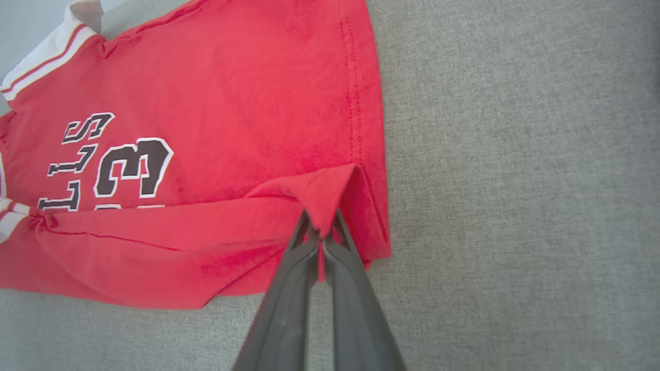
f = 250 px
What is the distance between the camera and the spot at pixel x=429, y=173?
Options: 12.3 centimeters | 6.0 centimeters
12.3 centimeters
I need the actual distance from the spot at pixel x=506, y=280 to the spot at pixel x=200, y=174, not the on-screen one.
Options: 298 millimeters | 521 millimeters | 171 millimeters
171 millimeters
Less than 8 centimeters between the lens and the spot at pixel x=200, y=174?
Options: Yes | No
No
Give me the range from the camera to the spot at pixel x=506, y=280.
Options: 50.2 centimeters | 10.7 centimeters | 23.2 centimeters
10.7 centimeters
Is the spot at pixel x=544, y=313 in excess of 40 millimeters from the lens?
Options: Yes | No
Yes
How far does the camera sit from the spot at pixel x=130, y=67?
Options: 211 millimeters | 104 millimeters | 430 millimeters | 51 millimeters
211 millimeters
